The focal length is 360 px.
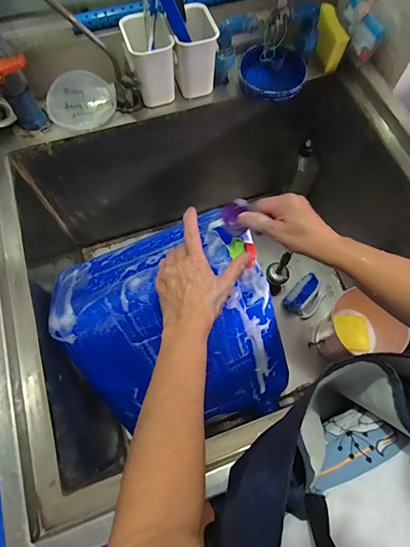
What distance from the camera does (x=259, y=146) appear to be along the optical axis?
0.893m

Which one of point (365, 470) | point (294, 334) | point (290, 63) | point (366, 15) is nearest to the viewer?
point (365, 470)

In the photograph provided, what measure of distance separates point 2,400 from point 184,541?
0.268 metres

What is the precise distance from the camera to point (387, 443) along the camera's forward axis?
242 mm

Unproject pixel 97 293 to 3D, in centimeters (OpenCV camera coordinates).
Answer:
(-15.2, 2.7, 51.6)

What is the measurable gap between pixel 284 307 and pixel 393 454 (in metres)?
0.679

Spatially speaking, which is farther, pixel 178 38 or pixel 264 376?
pixel 264 376

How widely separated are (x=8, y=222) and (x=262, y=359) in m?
0.468

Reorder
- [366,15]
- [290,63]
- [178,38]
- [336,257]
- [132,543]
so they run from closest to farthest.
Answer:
[132,543] → [336,257] → [178,38] → [366,15] → [290,63]

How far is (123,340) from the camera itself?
20.49 inches

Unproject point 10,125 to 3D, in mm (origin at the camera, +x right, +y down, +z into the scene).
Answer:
(-332, -253, 609)

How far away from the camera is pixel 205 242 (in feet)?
1.753

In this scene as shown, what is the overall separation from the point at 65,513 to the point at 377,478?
35.2 cm

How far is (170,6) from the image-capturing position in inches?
19.58

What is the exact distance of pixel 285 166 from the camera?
0.892m

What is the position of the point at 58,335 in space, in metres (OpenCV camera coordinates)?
(-0.200, 0.084, 0.501)

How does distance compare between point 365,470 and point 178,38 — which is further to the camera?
point 178,38

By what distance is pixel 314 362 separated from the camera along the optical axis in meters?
0.870

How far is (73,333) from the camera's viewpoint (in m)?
0.500

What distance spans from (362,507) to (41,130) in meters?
0.664

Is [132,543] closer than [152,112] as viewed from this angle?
Yes

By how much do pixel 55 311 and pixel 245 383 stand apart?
0.343 m

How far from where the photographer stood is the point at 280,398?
822 mm
